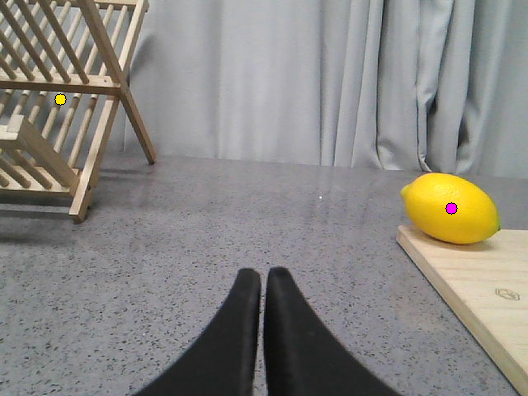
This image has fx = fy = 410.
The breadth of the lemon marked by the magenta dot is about 6.3 cm.
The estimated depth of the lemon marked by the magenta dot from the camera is 37.6 cm.
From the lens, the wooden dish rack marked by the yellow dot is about 54.3 cm away.
